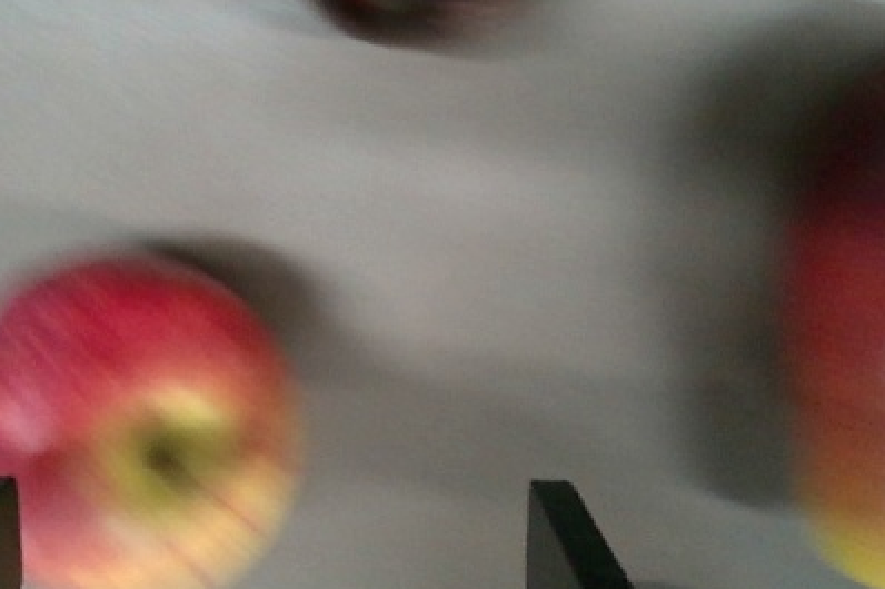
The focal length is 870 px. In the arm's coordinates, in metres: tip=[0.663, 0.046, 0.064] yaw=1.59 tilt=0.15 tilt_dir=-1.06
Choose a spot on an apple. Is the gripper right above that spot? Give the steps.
Apple: at (125, 430)
Spot straight below the gripper: (320, 397)
Error right in the image ≈ -0.034 m
Error up in the image ≈ 0.014 m (as if seen from straight overhead; perspective puts the point's pixel below the landing spot)
Image right, in the arm's axes = (cos(yaw), sin(yaw)) = (cos(1.59), sin(1.59)) = (-0.019, 1.000)
Image up, in the arm's axes = (-sin(yaw), cos(yaw)) = (-1.000, -0.019)
Move = error right · image right + error up · image up = -0.034 · (-0.019, 1.000) + 0.014 · (-1.000, -0.019) = (-0.013, -0.034) m
Target = tip + move = (0.663, 0.046) + (-0.013, -0.034) = (0.650, 0.012) m
Distance to move = √((-0.013)² + (-0.034)²) = 0.036 m
Lined up (within 0.02 m)? 0.036 ≥ 0.02, so no
